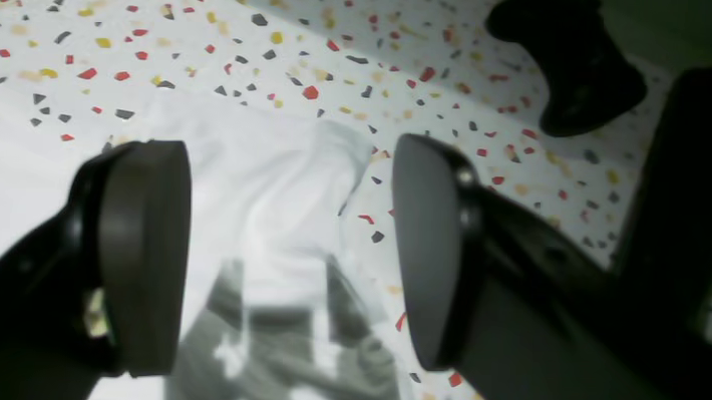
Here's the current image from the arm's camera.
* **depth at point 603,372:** 2.5 in.
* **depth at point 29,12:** 15.6 in.
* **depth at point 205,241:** 13.8 in.
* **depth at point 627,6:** 24.3 in.
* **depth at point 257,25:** 18.1 in.
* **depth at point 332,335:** 13.8 in.
